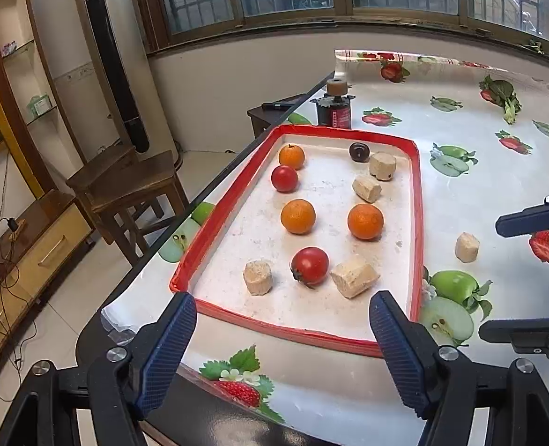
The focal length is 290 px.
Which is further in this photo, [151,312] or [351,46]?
[351,46]

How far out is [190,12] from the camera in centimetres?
161.3

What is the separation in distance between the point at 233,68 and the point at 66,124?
1.139 metres

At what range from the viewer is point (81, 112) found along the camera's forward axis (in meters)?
1.597

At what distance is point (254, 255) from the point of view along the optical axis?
28.4cm

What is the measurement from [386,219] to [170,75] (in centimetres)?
200.9

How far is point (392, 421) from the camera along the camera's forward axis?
0.499 ft

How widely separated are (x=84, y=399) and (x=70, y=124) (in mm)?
1994

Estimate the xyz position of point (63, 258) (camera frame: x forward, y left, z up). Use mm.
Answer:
(1332, 1216, -209)

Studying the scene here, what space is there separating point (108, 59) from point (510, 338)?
1994 mm

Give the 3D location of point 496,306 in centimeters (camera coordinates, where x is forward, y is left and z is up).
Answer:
(19.6, -19.9, -7.6)

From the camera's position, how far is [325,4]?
1.277 m

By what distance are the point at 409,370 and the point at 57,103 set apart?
79.98 inches

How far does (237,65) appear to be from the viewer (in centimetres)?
156.6

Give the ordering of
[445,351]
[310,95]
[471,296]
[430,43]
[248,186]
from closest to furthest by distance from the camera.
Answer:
[445,351], [471,296], [248,186], [310,95], [430,43]

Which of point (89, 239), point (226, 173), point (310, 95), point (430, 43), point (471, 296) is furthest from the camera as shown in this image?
point (89, 239)

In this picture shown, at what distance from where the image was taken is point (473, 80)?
53.3 cm

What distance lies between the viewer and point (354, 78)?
0.650 m

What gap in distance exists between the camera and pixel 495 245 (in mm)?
243

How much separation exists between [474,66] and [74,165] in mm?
2207

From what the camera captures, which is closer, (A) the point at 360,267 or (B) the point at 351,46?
(A) the point at 360,267

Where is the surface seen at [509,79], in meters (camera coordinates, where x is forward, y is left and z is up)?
(0.475, -0.586, 0.359)

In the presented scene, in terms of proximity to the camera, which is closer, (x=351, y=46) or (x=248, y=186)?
(x=248, y=186)
